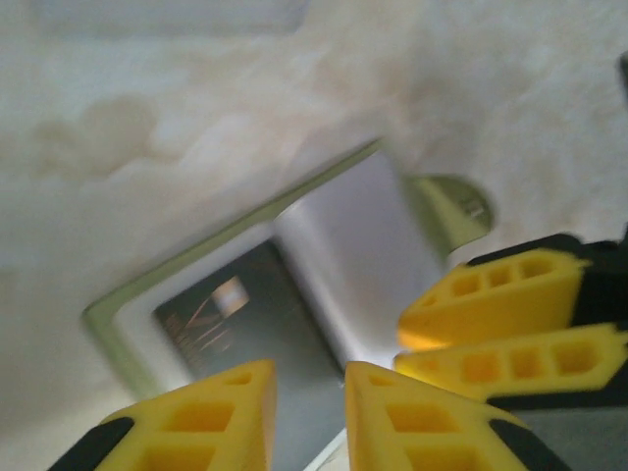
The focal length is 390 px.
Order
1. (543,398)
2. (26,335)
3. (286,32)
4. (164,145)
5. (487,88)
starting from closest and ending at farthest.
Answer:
1. (543,398)
2. (26,335)
3. (164,145)
4. (286,32)
5. (487,88)

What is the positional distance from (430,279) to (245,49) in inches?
5.60

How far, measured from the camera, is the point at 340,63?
0.638 ft

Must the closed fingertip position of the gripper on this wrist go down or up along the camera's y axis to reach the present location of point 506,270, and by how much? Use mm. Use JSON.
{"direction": "up", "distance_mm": 23}

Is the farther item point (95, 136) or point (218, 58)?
point (218, 58)

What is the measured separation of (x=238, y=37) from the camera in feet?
0.540

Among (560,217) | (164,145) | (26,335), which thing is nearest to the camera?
(26,335)

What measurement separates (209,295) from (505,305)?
0.104m

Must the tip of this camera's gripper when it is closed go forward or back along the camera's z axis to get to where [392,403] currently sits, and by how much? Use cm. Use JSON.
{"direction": "back", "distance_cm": 2.4}

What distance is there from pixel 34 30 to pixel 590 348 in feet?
0.622

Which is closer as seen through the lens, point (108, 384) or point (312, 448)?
point (108, 384)

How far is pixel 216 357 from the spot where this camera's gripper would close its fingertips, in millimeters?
56

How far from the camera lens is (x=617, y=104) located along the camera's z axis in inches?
15.36

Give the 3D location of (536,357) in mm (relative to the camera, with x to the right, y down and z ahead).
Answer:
(61, 32, 102)

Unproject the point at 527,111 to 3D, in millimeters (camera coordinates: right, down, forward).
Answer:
(167, -97, 291)

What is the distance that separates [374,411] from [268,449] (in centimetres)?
2.9

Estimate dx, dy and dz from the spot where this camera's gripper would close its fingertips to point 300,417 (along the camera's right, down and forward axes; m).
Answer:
(-0.004, 0.036, 0.058)

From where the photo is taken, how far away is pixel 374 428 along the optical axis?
2.43 inches

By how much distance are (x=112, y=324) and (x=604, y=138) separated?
1.443 feet

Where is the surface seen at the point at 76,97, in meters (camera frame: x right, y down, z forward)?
(-0.078, -0.048, 0.129)

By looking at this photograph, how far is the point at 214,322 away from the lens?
13.9 centimetres

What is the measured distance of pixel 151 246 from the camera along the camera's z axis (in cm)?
13.8

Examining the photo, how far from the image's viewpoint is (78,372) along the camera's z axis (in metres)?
0.123

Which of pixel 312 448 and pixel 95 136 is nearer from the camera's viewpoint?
pixel 95 136

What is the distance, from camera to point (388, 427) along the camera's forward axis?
0.202 feet

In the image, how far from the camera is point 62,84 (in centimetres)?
12.8

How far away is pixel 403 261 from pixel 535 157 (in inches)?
6.84
